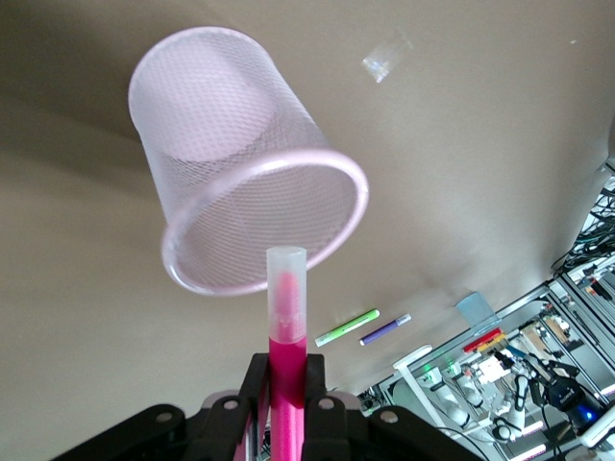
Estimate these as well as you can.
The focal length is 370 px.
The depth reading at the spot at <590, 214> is 932 millimeters.
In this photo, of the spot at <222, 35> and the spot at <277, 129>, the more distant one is the spot at <222, 35>.
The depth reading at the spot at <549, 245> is 1006 millimeters.
